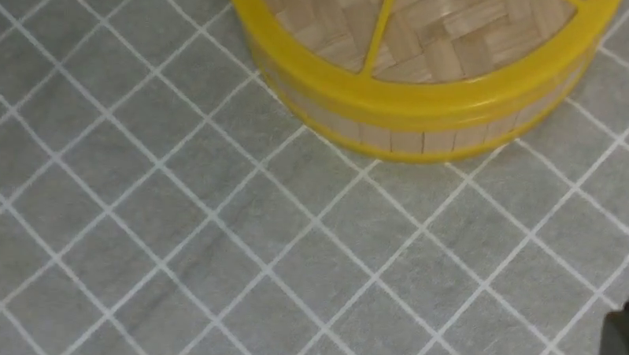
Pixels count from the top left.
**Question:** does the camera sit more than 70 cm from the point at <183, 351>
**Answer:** No

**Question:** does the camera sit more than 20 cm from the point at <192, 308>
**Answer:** Yes

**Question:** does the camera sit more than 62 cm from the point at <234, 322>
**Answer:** No

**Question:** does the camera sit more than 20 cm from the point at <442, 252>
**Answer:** Yes

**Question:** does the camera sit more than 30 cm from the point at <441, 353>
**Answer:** Yes

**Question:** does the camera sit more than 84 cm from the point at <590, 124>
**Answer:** No

